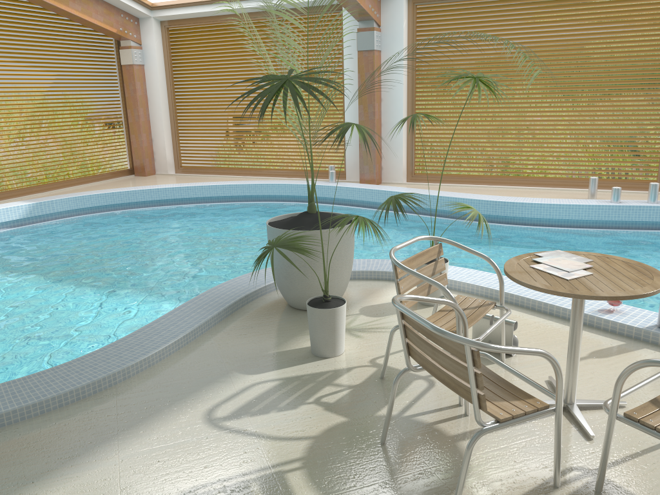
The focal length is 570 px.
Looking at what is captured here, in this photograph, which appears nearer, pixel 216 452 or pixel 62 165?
pixel 216 452

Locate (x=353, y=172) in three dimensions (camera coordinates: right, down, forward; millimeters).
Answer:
(417, -1332, 10138)

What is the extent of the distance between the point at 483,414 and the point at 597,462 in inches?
21.6

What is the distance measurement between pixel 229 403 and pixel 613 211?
6090mm

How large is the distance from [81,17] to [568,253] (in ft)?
32.1

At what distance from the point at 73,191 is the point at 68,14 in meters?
3.03

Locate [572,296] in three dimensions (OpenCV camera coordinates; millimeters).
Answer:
(1016, 204, 2399)

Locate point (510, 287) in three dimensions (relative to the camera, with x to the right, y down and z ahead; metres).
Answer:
(1.38, 0.31, 4.38)

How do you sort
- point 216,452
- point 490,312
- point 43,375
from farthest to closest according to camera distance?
point 490,312 → point 43,375 → point 216,452

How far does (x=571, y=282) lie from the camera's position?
2.54 m

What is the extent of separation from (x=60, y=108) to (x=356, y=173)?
31.7 feet

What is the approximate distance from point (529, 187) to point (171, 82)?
284 inches

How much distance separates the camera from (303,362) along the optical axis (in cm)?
344

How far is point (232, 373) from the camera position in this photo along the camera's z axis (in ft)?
10.9

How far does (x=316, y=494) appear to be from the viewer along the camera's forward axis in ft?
7.58

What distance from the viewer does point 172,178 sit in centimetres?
1128

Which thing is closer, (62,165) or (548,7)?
(548,7)

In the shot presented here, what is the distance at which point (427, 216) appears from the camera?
8.46 m

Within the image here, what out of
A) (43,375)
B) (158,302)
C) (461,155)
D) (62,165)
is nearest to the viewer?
(43,375)

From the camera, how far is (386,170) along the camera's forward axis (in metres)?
9.88

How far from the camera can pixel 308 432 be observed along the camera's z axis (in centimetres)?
273

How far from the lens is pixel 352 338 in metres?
3.75

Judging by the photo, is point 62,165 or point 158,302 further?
point 62,165
